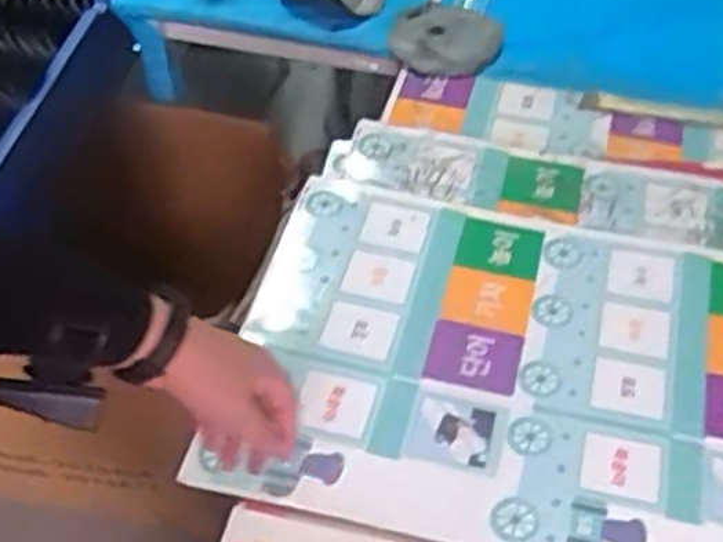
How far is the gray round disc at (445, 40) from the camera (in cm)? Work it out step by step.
Opposite edges: (388, 35), (501, 49)
Physical span ~ 14.8 cm
Span in the image = sqrt((501 - 388)**2 + (49 - 35)**2) = 114 px
Focal length ~ 940 px
Distance from the camera = focal length * physical span / span in the image = 940 * 14.8 / 114 = 122.0 cm
